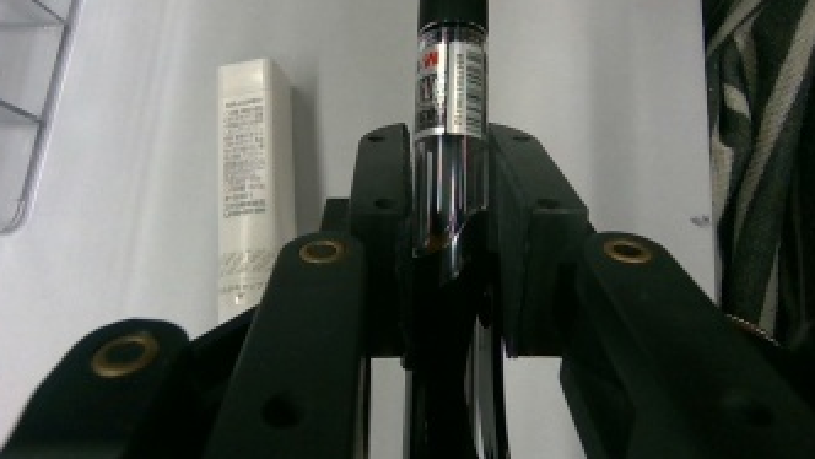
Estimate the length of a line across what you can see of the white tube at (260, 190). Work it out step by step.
True size ≈ 2.2 cm
Edges: (219, 190), (293, 190)
Apparent size = 293 - 219 = 74 px
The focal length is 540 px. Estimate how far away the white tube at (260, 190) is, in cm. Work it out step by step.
Distance = focal length × true size / apparent size = 540 × 2.2 / 74 = 16.1 cm
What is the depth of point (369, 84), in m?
0.18
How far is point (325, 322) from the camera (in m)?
0.06
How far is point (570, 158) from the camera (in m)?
0.17
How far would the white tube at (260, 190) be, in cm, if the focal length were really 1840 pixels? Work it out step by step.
Distance = focal length × true size / apparent size = 1840 × 2.2 / 74 = 54.7 cm
